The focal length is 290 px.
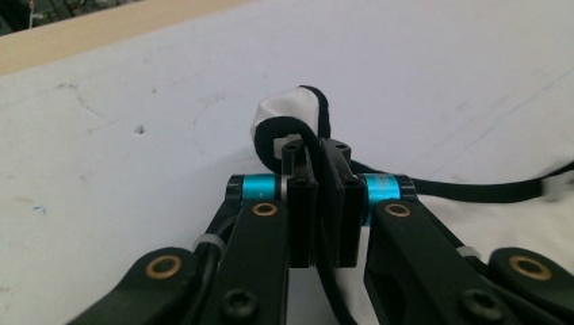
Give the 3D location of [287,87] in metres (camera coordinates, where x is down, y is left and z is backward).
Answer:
(-0.049, 0.000, -0.192)

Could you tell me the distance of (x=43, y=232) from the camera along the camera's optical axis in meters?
0.13

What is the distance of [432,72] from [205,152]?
0.17 m

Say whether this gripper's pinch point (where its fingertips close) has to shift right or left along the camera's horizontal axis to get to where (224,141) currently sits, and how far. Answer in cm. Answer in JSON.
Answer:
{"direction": "left", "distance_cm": 4.5}

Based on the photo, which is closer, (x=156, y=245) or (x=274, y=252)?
(x=274, y=252)

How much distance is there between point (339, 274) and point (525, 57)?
22.8cm

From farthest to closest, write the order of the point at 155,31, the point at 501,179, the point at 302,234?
the point at 155,31 → the point at 501,179 → the point at 302,234

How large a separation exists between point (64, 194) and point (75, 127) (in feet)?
0.15

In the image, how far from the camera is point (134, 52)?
0.685 ft

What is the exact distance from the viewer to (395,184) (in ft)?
0.29

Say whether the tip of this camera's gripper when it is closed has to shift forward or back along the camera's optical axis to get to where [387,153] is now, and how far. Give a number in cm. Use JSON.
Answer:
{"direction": "forward", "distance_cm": 4.9}

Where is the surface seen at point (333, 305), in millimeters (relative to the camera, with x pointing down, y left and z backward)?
(56, -18, -114)

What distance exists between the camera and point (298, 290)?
4.70 inches

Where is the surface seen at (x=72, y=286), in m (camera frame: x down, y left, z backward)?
(0.050, 0.086, -0.117)

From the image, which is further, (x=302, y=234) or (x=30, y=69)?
(x=30, y=69)

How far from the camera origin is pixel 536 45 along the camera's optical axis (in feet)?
0.77

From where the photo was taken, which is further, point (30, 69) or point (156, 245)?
point (30, 69)

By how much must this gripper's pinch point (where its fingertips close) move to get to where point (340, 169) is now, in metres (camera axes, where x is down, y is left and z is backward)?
(-0.005, -0.007, 0.024)

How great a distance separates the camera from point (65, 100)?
178 mm

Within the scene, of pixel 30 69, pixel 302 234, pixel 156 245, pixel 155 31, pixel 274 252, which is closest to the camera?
pixel 274 252

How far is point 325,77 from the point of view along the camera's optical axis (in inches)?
7.85

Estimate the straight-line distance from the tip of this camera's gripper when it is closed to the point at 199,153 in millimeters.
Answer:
73

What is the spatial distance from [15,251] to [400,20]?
291 mm

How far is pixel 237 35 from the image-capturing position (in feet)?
0.74

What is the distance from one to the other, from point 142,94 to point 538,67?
0.919 feet

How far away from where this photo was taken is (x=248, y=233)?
6.6 cm

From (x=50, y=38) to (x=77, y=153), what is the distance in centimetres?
12.5
